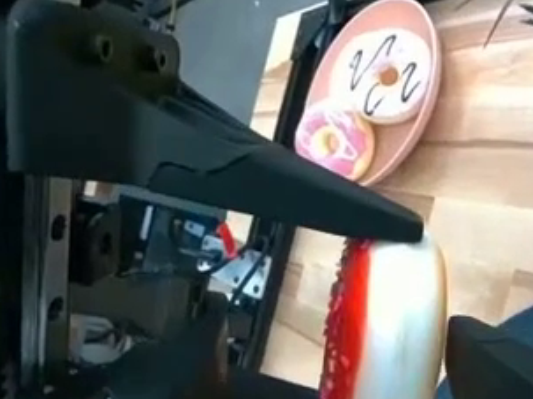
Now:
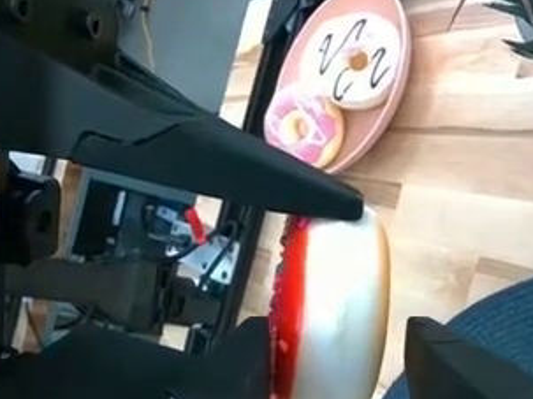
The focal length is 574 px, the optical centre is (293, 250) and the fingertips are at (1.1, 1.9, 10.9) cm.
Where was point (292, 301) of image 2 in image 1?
[354, 319]
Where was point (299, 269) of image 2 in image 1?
[362, 289]
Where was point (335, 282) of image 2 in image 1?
[395, 301]
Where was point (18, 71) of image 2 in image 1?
[105, 108]
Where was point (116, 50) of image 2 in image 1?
[178, 81]
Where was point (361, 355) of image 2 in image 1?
[421, 370]
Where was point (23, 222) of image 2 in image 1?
[88, 244]
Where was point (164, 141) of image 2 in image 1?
[236, 171]
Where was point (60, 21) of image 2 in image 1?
[129, 56]
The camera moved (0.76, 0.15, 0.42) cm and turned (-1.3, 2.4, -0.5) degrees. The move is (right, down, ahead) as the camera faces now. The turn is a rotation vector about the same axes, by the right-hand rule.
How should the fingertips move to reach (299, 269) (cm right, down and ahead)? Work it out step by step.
Match in image 1: (362, 289)
Lens distortion: small
Corrected for the turn = (362, 289) rotated by (1.3, -2.4, 0.5) degrees = (337, 276)
Parallax in x = 337 - 299 = 38 px
Pixels from centre = 337 - 293 = 44 px
Depth = (focal length × move right - pixels from centre × move ahead) / parallax = (574 × 0.76 - 44 × 0.42) / 38 = (436.24 - 18.48) / 38 = 417.76 / 38 = 11.0 cm
Right of the camera = (x - centre x) × depth / focal length = (299 - 293) × 11.0 / 574 = 0.1 cm
Down from the camera = (y - centre y) × depth / focal length = (269 - 250) × 11.0 / 574 = 0.4 cm
Offset = (right, down, depth) - fingertips = (0.1, 0.4, 11.0) - (1.1, 1.9, 10.9) = (-1.0, -1.5, 0.1) cm
Between the fingers? maybe
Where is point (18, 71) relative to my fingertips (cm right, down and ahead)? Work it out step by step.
Match in image 1: (105, 108)
Lens distortion: small
Corrected for the turn = (105, 108) rotated by (1.3, -2.4, 0.5) degrees = (78, 90)
Parallax in x = 78 - 18 = 60 px
Pixels from centre = 78 - 293 = -215 px
Depth = (focal length × move right - pixels from centre × move ahead) / parallax = (574 × 0.76 - (-215) × 0.42) / 60 = (436.24 - (-90.3)) / 60 = 526.54 / 60 = 8.8 cm
Right of the camera = (x - centre x) × depth / focal length = (18 - 293) × 8.8 / 574 = -4.2 cm
Down from the camera = (y - centre y) × depth / focal length = (71 - 250) × 8.8 / 574 = -2.7 cm
Offset = (right, down, depth) - fingertips = (-4.2, -2.7, 8.8) - (1.1, 1.9, 10.9) = (-5.3, -4.6, -2.1) cm
Between the fingers? no
